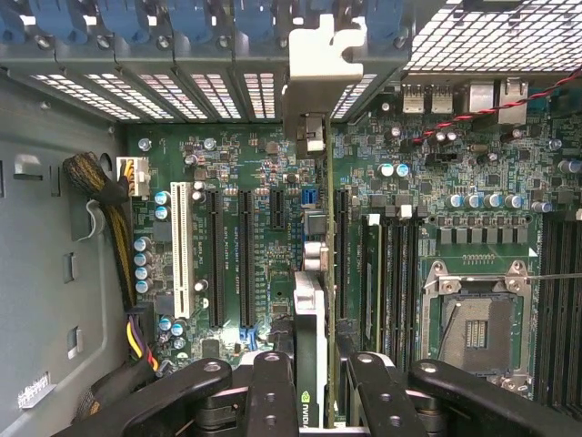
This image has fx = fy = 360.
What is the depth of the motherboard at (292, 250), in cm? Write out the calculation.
True size ≈ 27.1 cm
Edge pixels: (135, 250), (541, 250)
Size in pixels = 541 − 135 = 406 px
Distance from the camera = focal length × true size ÷ size in pixels = 360 × 27.1 ÷ 406 = 24.0 cm
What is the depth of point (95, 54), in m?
0.121
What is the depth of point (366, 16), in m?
0.113
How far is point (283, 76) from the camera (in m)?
0.141
